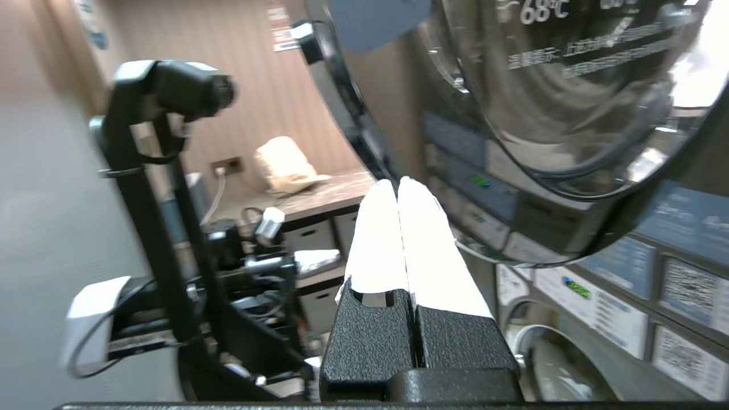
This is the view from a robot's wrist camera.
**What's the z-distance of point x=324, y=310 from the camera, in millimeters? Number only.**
2152

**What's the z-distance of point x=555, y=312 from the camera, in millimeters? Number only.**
881

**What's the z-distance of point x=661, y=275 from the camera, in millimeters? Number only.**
592

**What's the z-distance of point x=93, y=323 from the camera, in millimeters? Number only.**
595

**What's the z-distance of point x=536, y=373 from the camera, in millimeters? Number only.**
1067

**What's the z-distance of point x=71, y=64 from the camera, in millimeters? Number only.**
1437

